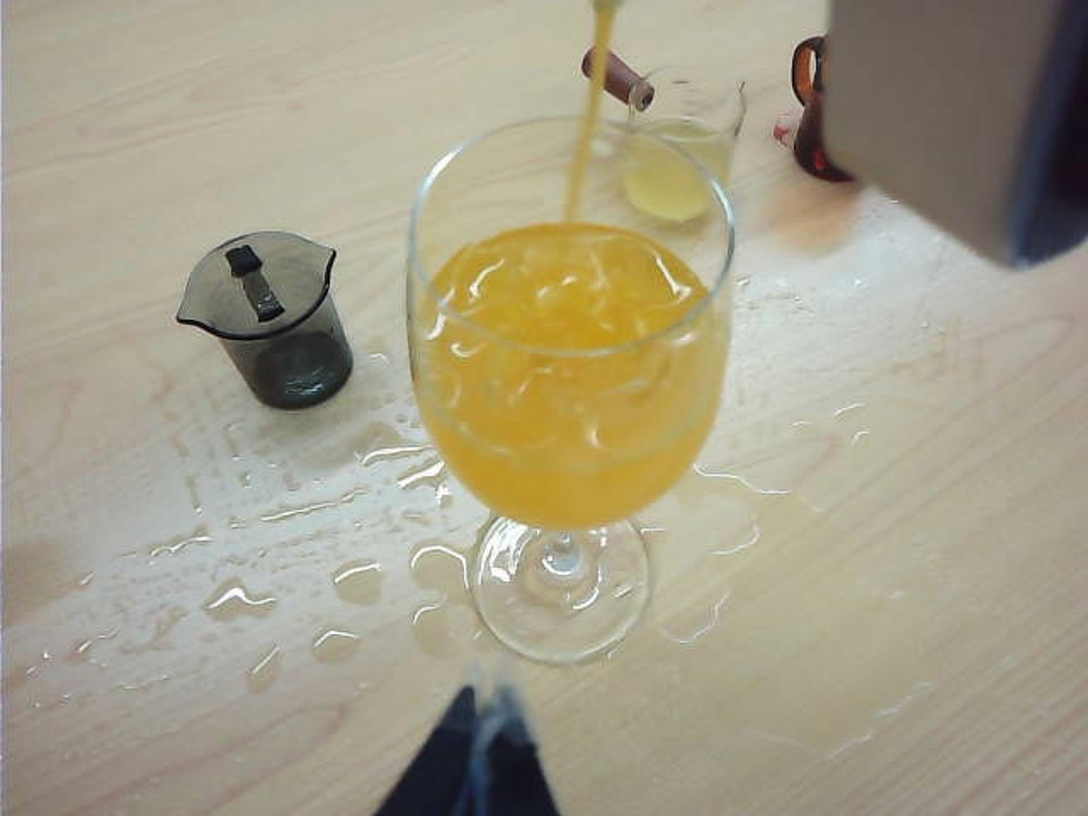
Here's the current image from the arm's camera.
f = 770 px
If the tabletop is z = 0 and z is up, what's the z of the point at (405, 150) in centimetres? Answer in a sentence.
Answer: It's 0.0 cm up.
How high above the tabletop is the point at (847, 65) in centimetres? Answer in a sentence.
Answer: It's 26.6 cm up.
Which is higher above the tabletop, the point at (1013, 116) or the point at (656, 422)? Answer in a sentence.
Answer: The point at (1013, 116) is higher.
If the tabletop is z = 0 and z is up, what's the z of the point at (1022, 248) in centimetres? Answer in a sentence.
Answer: Its height is 25.9 cm.
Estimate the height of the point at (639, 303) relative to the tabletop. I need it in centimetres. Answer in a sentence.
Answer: It's 16.6 cm up.
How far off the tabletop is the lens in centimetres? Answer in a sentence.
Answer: The camera is at 31.0 cm.
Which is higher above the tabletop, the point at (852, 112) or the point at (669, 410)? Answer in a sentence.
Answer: The point at (852, 112) is higher.
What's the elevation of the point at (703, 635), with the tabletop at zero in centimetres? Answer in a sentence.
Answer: It's 0.0 cm up.
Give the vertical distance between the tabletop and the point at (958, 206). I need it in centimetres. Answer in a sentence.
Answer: It's 26.1 cm up.
